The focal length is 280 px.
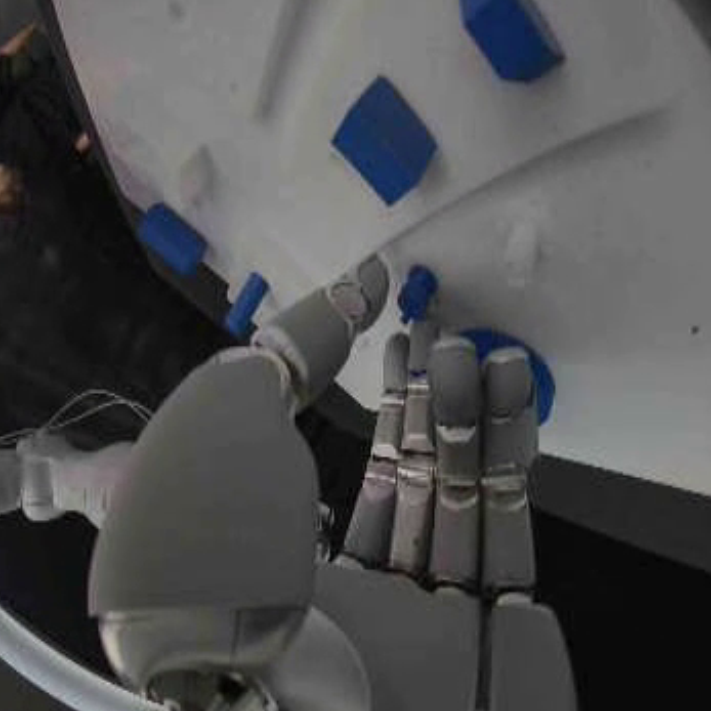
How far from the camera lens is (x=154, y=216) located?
0.619ft

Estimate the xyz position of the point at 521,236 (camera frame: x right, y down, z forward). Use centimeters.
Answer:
(4.9, -2.9, 7.3)

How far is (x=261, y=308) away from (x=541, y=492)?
32.2 cm

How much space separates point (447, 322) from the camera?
13.5cm

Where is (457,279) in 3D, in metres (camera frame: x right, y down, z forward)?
(0.042, -0.026, 0.110)

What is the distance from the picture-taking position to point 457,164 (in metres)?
0.069

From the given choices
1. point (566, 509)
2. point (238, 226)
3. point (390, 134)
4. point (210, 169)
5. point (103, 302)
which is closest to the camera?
point (390, 134)

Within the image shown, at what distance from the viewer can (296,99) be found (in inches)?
3.22

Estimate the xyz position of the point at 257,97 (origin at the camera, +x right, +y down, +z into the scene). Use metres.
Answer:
(-0.032, -0.074, 0.080)

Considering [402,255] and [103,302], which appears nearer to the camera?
[402,255]

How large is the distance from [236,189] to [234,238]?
5.5 cm

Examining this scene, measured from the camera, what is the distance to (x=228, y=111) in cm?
9.6

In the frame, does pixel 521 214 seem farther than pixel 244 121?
No

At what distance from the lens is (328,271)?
0.512 ft

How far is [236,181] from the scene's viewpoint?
13.3 cm

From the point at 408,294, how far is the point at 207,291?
15.26 inches

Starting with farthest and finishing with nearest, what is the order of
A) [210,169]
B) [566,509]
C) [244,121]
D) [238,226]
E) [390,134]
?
[566,509], [238,226], [210,169], [244,121], [390,134]

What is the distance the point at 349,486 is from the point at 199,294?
2.327 ft

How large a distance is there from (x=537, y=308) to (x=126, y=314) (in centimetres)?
84.8

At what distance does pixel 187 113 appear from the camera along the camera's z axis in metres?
0.100

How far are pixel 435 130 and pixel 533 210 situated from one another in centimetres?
3.4

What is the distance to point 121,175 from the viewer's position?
0.627 feet
